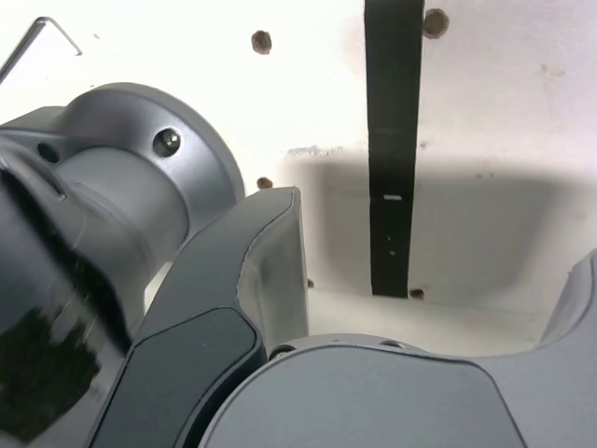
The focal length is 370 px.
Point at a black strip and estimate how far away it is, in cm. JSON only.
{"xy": [393, 21], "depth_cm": 12.7}
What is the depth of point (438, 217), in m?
0.171
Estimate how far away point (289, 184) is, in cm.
18.1
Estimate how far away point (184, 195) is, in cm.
17.5
